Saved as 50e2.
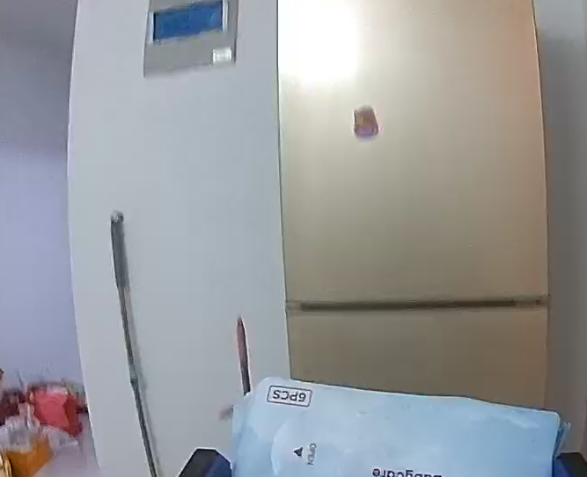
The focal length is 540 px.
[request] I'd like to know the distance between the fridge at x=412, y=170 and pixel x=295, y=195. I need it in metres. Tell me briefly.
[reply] Just about 0.231 m.
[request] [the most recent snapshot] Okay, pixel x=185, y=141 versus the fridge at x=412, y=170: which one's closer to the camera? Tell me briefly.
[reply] The fridge at x=412, y=170 is the nearer one.
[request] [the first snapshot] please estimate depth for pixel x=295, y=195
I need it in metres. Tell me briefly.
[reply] It's roughly 1.062 m from the lens.
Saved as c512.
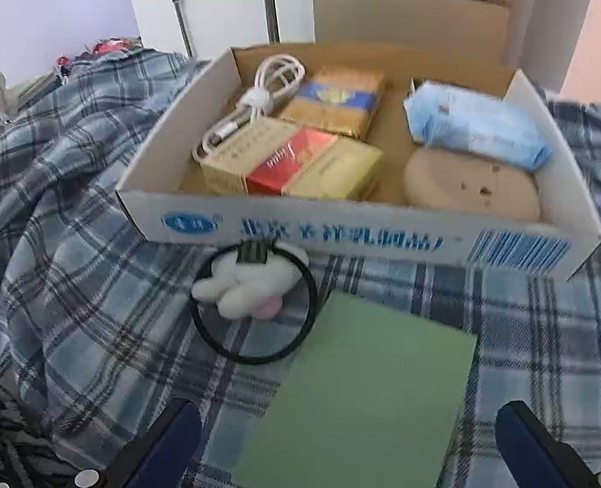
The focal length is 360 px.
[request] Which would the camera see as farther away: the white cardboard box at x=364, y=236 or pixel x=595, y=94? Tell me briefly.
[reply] Pixel x=595, y=94 is farther.
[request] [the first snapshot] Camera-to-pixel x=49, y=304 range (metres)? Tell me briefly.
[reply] Approximately 3.296 m.
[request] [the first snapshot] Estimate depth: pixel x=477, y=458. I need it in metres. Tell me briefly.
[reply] Around 0.099 m.
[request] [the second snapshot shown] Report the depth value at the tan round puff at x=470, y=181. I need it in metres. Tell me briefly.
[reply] Roughly 0.183 m from the viewpoint.
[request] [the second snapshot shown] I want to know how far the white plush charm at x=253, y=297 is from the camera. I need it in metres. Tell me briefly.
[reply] I'd say 0.139 m.
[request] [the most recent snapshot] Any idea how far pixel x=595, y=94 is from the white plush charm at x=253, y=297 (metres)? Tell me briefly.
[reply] The distance is about 1.291 m.
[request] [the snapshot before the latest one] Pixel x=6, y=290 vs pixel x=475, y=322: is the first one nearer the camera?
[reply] no
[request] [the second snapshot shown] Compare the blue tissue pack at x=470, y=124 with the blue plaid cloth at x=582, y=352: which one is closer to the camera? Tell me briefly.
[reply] The blue plaid cloth is closest.
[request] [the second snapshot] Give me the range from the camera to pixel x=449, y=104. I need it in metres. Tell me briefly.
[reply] 0.177 m from the camera.
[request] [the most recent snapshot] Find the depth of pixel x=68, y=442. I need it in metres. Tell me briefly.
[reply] 0.116 m, roughly.
